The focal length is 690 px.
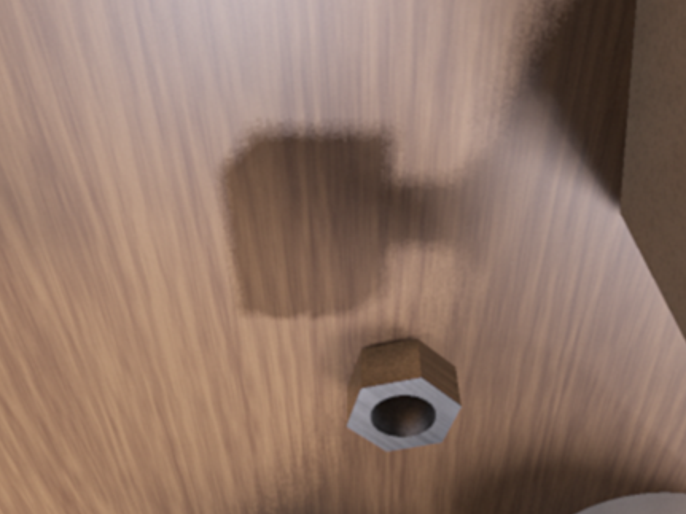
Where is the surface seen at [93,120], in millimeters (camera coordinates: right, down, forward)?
(-49, -27, 139)

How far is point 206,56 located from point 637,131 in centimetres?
8.2

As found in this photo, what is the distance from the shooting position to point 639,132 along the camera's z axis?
0.425 ft

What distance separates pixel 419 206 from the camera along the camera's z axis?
0.149 m

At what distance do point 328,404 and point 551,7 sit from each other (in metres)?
0.116

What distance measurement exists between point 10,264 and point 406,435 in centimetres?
10.5

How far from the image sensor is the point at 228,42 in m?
0.128

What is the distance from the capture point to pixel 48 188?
0.487 ft

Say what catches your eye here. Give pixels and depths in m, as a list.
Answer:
- nut (403, 412): 0.183 m

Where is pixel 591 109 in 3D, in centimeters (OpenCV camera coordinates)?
(4.8, -2.9, 13.5)

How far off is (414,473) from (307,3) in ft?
0.468

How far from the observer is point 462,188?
0.146 m

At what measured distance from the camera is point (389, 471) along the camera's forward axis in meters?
0.209

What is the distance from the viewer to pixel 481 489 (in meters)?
0.214

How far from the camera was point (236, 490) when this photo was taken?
21.6 centimetres
